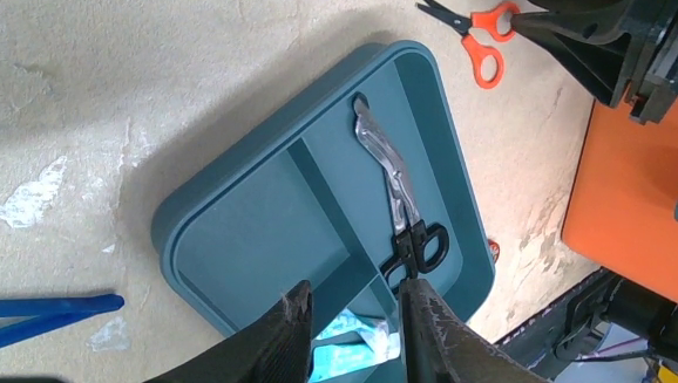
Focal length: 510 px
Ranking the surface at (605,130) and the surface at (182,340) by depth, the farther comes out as the surface at (605,130).
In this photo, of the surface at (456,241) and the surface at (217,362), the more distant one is the surface at (456,241).
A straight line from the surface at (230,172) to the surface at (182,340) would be 9.6 cm long.
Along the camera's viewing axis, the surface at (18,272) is 19.3 cm out.
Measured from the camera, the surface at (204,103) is 21.2 cm away.
